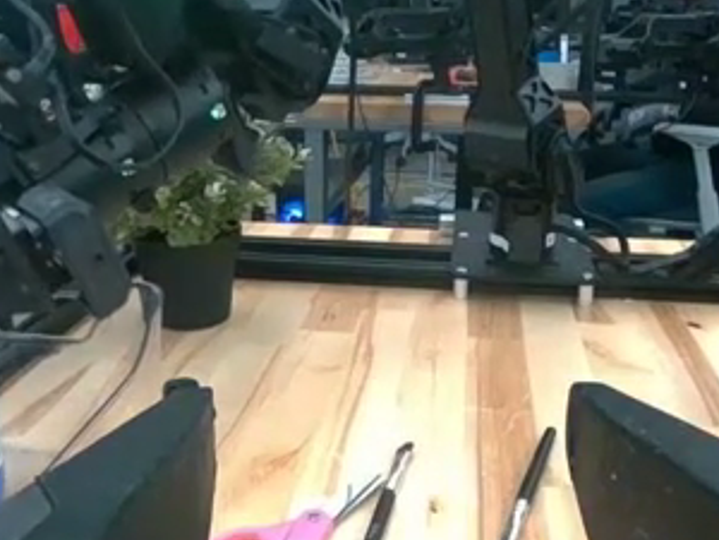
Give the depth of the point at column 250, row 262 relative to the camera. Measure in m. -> 0.727 m
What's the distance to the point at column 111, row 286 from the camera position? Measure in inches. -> 13.0 in
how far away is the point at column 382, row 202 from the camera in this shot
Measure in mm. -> 2746 mm
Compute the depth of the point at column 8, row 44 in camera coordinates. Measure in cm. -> 33.9 cm
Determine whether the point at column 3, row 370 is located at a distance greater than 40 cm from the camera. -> Yes
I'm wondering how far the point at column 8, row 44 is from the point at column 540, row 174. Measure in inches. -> 17.6 in
